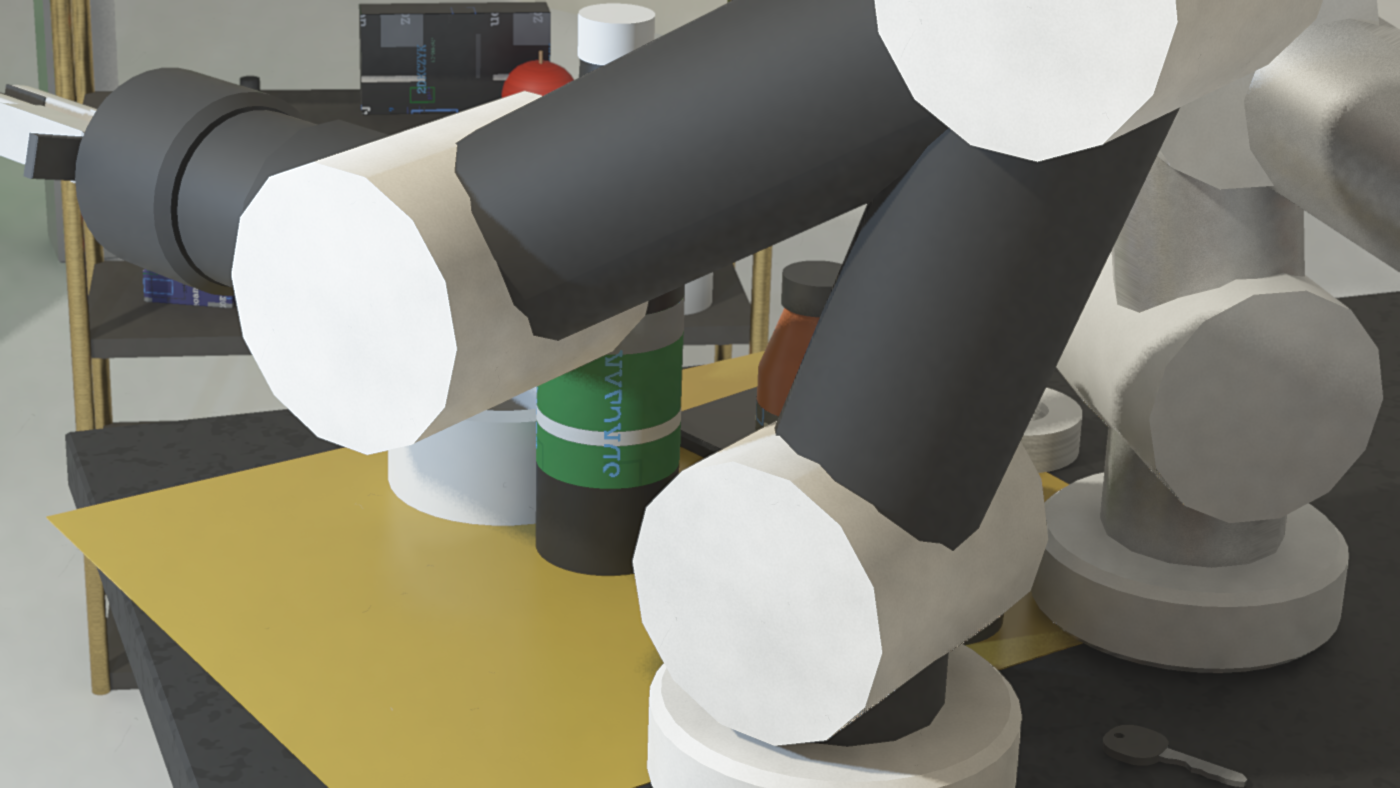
Who's farther from the camera here, the spot at x=1358, y=255 or the key at x=1156, y=750? Reply in plain English.
I'd go with the spot at x=1358, y=255.
In three-dimensional space, how far apart are the spot at x=1358, y=255 and the spot at x=786, y=432? Reply in plain English.
approx 2.814 m
Between the spot at x=786, y=432 and the spot at x=1254, y=633, which is further from where the shot was taken? Reply in plain English.
The spot at x=1254, y=633 lies farther out.
Please compute the straight-line distance between the key at x=1156, y=750 and the spot at x=674, y=763. Reply in plain English.
Estimated: 0.188 m.
Give me the depth of the spot at x=674, y=763. Reply in plain English.
The spot at x=674, y=763 sits about 0.964 m away.
